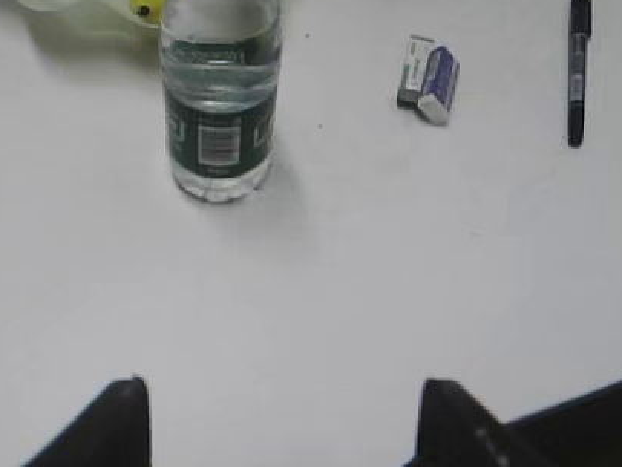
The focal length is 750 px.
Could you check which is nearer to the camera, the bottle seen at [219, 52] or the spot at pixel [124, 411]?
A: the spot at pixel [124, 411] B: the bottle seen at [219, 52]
A

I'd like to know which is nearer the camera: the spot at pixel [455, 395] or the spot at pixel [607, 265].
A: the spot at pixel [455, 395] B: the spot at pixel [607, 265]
A

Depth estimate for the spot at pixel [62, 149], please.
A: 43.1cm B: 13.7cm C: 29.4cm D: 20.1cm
A

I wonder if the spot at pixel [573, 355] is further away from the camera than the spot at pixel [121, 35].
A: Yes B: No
B

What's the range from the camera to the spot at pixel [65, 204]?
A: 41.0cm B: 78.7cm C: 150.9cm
A

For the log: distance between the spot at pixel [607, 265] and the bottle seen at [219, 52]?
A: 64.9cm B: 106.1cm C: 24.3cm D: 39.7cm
C

